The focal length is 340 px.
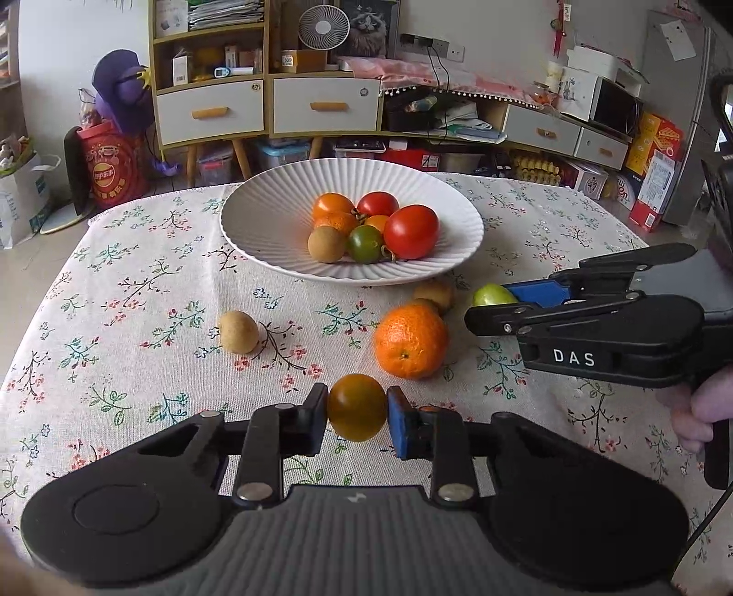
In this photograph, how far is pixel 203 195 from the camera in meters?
0.349

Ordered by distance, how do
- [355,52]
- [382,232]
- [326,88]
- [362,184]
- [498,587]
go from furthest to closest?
[355,52] → [326,88] → [362,184] → [382,232] → [498,587]

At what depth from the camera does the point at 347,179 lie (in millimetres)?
327

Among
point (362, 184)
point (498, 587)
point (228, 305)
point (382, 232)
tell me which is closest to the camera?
point (498, 587)

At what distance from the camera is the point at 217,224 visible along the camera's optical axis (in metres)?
0.298

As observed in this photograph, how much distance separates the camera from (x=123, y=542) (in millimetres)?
38

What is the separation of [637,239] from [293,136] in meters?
1.113

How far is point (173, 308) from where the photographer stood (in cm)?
22.4

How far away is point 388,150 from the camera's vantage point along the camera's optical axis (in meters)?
1.160

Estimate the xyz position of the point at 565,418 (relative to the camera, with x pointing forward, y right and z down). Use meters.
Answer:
(0.178, 0.131, 0.066)

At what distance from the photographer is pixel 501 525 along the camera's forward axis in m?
0.048

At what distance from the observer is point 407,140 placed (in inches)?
45.72

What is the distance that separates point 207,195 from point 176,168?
0.892m

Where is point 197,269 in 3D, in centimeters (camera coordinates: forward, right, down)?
(25.5, -12.9, -3.5)

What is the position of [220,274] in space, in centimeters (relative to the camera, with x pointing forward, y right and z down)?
(24.9, -10.5, -3.0)

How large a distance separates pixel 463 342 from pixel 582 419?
0.323 ft

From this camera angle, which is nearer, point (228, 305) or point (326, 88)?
point (228, 305)

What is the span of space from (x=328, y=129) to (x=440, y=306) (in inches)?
41.17

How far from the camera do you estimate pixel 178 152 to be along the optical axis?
99.8 centimetres

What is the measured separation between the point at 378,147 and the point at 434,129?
0.738ft

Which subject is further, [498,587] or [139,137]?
[139,137]

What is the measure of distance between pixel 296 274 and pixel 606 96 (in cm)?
179.8

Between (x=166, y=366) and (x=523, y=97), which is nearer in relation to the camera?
(x=166, y=366)
